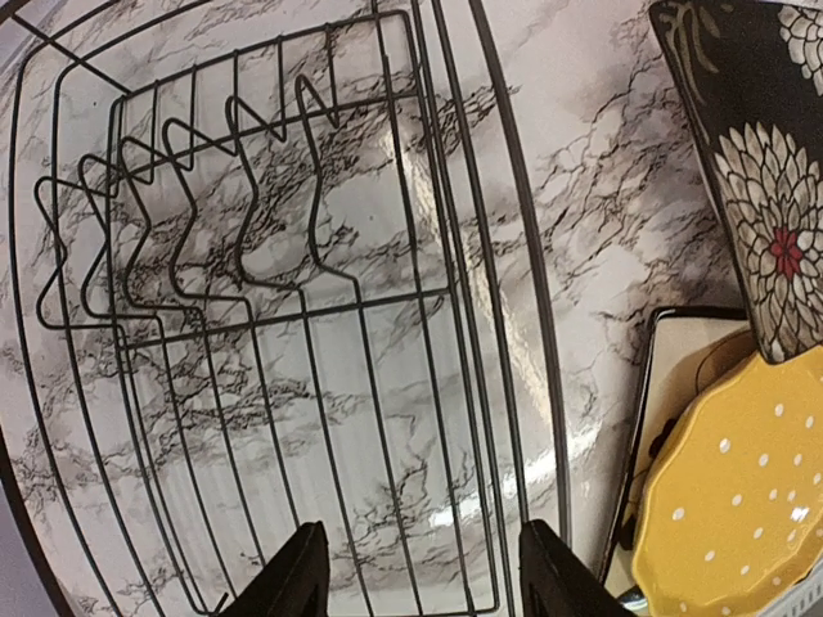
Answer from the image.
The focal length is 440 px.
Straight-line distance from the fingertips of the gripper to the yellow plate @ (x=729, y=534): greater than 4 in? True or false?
True
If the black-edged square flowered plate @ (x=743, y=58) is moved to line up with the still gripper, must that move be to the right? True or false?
False
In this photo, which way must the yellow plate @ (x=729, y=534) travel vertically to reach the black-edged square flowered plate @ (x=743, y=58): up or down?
up
